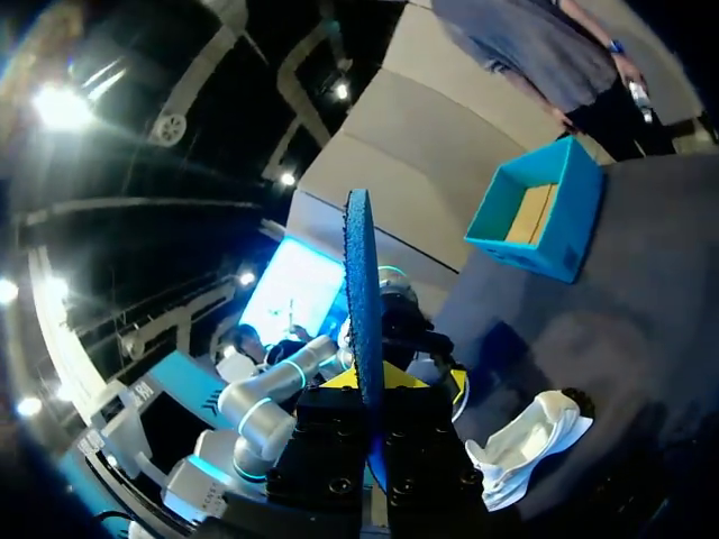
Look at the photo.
Prompt: What's the range from the camera to the spot at pixel [207, 323]?
a: 1.8 feet
b: 7.8 feet
c: 16.3 feet
d: 3.7 feet
Response: c: 16.3 feet

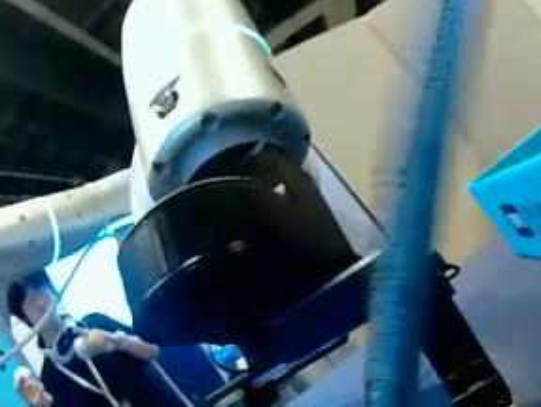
Prompt: What's the range from the camera to the spot at pixel [91, 89]?
a: 9.8 feet
b: 15.4 feet
Response: b: 15.4 feet

